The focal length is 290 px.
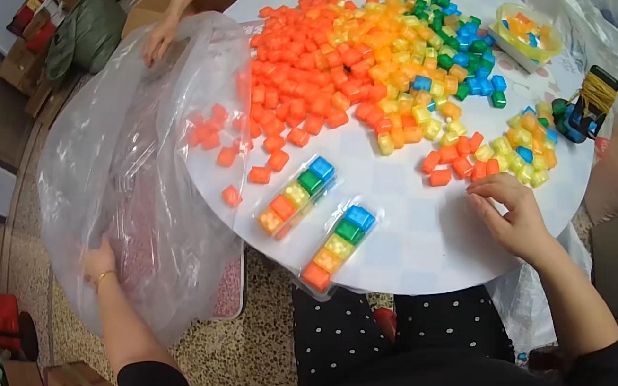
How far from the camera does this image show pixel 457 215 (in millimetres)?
343

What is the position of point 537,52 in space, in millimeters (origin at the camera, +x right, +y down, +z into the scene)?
(415, -257, 361)

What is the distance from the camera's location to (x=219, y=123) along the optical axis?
1.469 ft

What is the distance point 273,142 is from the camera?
41.7 cm

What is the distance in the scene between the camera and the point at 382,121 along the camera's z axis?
38.2 cm

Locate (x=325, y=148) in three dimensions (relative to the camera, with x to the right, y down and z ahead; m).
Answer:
(0.024, -0.064, 0.411)

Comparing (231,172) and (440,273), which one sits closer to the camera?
(440,273)

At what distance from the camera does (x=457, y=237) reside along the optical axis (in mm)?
335

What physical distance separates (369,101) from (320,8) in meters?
0.25

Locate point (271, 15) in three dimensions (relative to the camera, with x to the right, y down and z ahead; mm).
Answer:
(-82, -376, 530)

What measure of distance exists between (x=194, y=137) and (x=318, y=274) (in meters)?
0.29

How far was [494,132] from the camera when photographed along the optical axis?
1.236 feet

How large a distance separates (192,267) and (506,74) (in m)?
0.64

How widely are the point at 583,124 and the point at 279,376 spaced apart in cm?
107.1

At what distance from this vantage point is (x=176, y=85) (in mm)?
512

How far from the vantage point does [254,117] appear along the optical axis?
1.432 ft

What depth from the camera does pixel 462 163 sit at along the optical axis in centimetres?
35.7

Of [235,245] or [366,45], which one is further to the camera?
[235,245]

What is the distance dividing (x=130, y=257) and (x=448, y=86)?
67.8 centimetres

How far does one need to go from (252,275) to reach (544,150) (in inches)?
36.40

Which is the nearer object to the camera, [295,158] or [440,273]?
[440,273]
